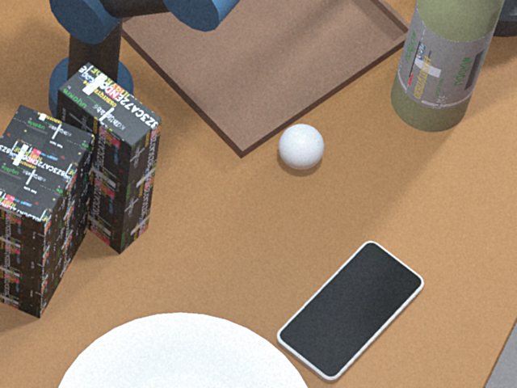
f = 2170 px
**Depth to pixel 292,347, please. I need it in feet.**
6.4 ft

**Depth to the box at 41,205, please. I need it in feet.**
5.9 ft

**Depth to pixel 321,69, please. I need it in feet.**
6.9 ft

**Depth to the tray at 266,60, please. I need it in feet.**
6.9 ft

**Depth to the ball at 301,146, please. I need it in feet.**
6.6 ft

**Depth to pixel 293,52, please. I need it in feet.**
7.0 ft

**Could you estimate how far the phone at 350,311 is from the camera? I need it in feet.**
6.5 ft

